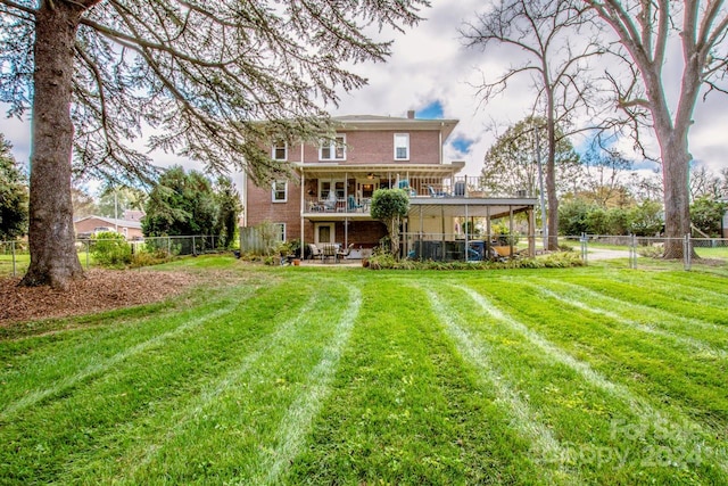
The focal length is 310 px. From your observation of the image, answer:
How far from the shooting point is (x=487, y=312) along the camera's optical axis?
5656mm

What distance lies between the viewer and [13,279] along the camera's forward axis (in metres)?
6.54

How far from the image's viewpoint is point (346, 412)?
8.32 feet

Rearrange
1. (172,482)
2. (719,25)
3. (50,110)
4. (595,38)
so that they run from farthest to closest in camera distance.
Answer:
(595,38) > (719,25) > (50,110) > (172,482)

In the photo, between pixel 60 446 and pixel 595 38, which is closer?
pixel 60 446

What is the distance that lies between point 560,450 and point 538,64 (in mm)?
24023

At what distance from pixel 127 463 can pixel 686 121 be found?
17.9 metres

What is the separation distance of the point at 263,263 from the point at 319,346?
36.0ft

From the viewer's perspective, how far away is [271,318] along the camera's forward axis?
5430 mm

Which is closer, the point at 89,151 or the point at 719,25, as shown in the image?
the point at 89,151

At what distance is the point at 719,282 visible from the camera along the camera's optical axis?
752cm

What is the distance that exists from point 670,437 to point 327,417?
2525 mm

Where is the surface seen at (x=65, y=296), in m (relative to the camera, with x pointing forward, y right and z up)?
(5.60, -5.41, -0.97)

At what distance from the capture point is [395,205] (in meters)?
11.7

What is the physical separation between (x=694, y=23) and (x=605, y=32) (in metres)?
4.01

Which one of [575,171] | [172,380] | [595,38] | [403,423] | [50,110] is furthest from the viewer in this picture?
[575,171]

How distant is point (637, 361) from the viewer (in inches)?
137

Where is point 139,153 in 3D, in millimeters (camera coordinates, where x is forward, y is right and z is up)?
(9258, -6732, 2693)

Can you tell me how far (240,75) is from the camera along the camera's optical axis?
807 centimetres

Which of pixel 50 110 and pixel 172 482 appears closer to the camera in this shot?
pixel 172 482

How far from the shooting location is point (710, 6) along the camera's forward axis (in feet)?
37.1

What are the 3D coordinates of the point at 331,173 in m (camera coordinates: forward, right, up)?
(17.92, -1.88, 4.03)

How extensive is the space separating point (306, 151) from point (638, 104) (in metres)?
17.0
